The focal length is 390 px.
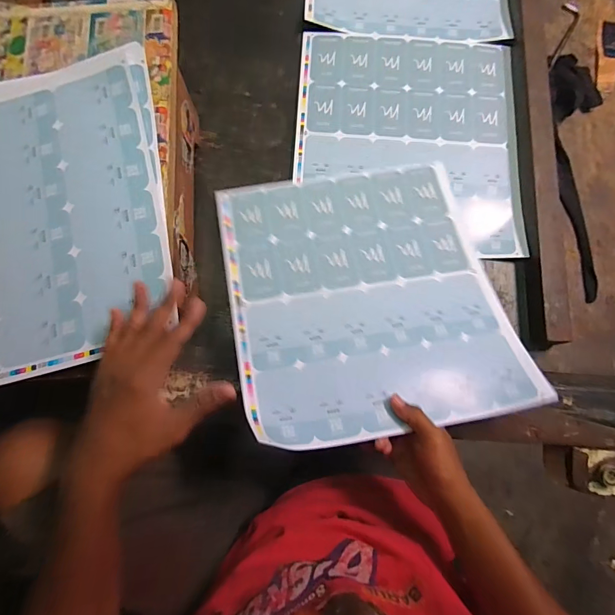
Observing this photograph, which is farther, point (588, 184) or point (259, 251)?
point (588, 184)

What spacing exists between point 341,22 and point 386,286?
0.482 m

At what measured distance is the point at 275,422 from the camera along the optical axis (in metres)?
0.421

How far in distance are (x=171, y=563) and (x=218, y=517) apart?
0.075 metres

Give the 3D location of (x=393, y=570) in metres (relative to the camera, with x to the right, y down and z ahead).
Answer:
(0.086, 0.265, 0.388)

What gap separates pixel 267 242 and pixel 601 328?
50.8cm

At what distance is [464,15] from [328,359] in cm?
67.0

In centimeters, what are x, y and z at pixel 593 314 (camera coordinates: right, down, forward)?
(42.4, 1.0, 57.1)

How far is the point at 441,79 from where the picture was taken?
65.1 cm

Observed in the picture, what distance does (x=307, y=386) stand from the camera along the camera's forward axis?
0.455 metres

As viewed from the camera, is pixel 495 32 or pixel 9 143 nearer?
pixel 9 143

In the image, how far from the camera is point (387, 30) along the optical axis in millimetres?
675

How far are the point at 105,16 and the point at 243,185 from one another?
0.279 meters

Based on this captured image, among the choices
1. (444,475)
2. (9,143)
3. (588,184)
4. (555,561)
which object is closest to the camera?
(444,475)

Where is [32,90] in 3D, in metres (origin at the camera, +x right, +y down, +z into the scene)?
(-0.338, -0.266, 0.474)

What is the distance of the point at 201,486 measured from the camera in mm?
538

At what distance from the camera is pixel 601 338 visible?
1.864 feet

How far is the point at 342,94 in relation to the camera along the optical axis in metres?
0.644

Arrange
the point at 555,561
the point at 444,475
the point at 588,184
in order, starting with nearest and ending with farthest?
1. the point at 444,475
2. the point at 588,184
3. the point at 555,561

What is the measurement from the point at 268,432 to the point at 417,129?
0.531m

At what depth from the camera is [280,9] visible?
2.204ft

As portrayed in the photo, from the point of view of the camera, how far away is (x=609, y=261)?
0.592m
